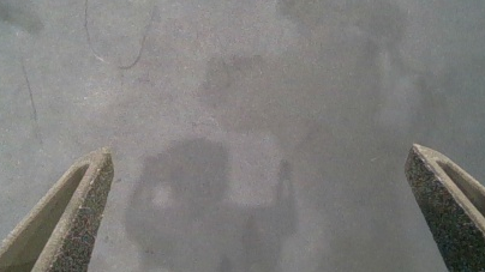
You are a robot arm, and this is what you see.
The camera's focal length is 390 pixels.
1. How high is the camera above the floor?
11.8 inches
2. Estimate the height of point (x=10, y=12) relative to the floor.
0.0 inches
